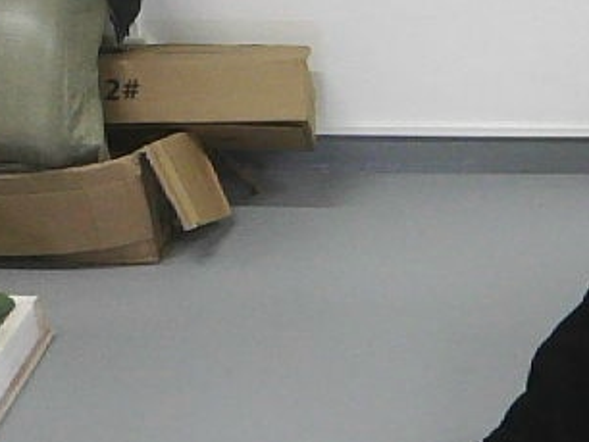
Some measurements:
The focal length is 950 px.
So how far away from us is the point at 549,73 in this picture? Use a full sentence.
The point at 549,73 appears at a camera distance of 2.40 meters.
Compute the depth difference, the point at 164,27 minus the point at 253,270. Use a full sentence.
Relative to the camera, the point at 164,27 is deeper than the point at 253,270 by 0.37 meters.
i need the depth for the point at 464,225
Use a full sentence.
Seen from the camera, the point at 464,225 lies at a depth of 2.25 meters.
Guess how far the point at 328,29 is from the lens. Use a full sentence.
The estimated depth of the point at 328,29 from the camera is 2.42 meters.
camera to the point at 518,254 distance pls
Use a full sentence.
As far as I can tell, the point at 518,254 is 2.11 meters from the camera.
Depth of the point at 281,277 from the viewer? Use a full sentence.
From the viewpoint of this photo, the point at 281,277 is 2.07 meters away.
